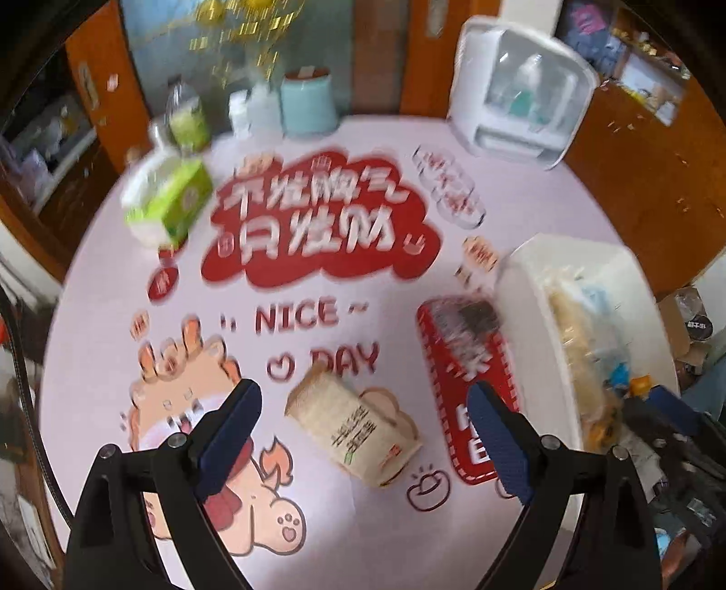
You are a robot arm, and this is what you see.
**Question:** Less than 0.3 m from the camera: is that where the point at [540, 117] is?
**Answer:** no

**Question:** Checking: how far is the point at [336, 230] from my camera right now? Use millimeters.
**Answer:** 356 mm

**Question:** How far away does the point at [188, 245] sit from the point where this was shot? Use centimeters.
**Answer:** 34.4 cm

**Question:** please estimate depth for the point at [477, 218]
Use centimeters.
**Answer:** 38.1 cm

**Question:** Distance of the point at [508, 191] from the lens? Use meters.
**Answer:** 0.421 m

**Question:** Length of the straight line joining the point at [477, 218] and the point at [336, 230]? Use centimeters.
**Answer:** 21.1 cm

